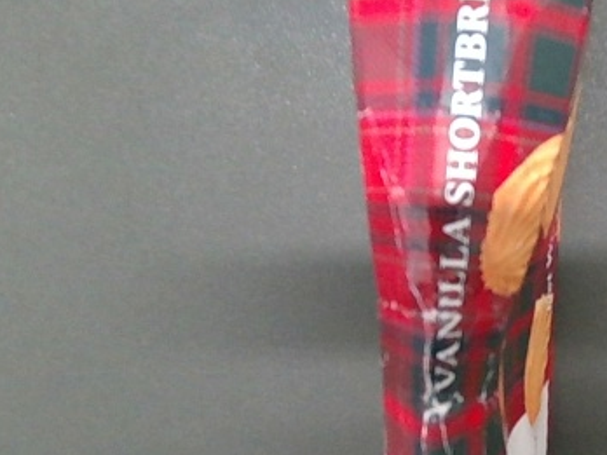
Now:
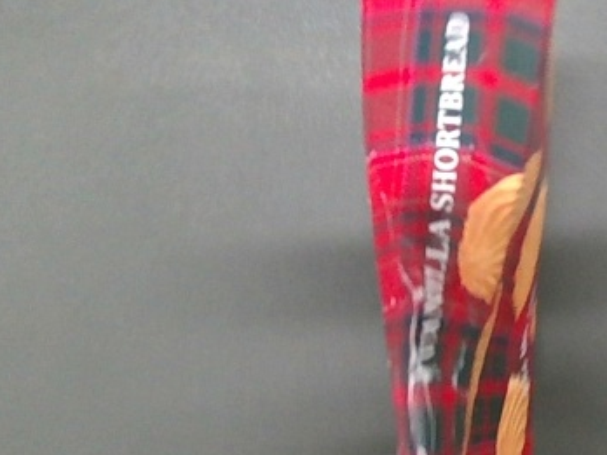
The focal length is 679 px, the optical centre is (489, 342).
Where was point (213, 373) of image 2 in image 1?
[197, 404]
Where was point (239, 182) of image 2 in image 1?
[242, 184]
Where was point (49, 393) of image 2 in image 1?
[5, 414]
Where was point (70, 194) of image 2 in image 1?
[43, 186]
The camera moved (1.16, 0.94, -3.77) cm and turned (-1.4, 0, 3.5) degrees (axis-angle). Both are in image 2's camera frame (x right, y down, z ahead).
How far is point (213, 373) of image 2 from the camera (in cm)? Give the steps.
In image 1: (197, 404)
Lens distortion: small
Corrected for the turn = (197, 404) rotated by (1.4, 0, -3.5) degrees = (201, 405)
Shift in y = 405 - 373 = 32 px
Pixels from centre = 405 - 342 = 63 px
Depth = (focal length * move down - pixels from centre * move ahead) / shift = (679 * 0.94 - 63 * (-3.77)) / 32 = (638.26 - (-237.51)) / 32 = 875.77 / 32 = 27.4 cm
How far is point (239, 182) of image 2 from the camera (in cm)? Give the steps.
In image 1: (242, 184)
Lens distortion: small
Corrected for the turn = (242, 184) rotated by (1.4, 0, -3.5) degrees = (231, 182)
Shift in x = 231 - 239 = -8 px, too small to triangulate
Estimated depth ~ 25.0 cm
